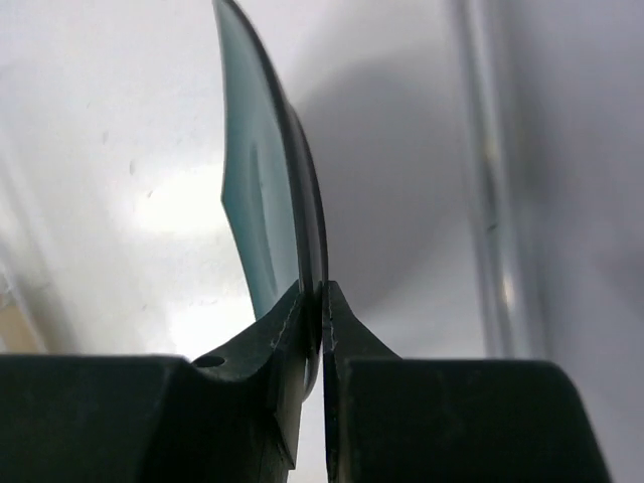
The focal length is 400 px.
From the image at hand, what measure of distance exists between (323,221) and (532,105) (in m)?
0.162

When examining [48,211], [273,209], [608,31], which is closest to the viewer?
[273,209]

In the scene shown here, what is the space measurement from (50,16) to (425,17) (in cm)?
31.7

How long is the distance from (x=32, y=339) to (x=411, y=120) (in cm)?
40.6

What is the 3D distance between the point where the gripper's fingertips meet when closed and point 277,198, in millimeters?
59

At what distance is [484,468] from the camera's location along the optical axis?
29 millimetres

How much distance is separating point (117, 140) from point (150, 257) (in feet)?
0.341

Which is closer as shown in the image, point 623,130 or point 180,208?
point 623,130

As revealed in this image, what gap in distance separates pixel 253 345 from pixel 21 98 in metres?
0.407

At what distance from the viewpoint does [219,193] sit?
31.8cm

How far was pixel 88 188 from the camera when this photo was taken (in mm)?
348

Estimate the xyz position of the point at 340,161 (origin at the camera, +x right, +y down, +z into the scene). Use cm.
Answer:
(0.8, -5.8, 29.4)

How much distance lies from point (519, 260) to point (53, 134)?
0.404m

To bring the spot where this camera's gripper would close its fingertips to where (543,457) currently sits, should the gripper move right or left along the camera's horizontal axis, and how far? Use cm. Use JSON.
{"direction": "right", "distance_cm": 2.1}

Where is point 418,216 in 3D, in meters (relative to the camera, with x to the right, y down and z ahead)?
(0.063, -0.016, 0.286)

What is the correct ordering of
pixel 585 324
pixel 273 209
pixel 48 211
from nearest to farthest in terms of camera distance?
1. pixel 273 209
2. pixel 585 324
3. pixel 48 211

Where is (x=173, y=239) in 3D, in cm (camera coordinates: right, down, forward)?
(-13.2, 0.1, 33.3)

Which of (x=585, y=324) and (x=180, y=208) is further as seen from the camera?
(x=180, y=208)

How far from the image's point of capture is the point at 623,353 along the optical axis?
0.835 feet

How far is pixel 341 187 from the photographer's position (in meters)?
0.296

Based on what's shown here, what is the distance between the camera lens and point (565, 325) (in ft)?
0.867

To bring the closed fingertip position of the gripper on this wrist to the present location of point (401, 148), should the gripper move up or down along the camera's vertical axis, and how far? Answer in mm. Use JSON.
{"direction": "up", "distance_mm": 83}

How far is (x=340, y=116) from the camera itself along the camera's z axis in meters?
0.291

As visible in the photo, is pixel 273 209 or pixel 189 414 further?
pixel 273 209

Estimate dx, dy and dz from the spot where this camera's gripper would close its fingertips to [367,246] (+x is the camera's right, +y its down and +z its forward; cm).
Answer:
(3.3, -1.3, 14.7)

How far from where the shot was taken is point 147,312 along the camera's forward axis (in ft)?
1.139

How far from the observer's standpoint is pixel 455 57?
271mm
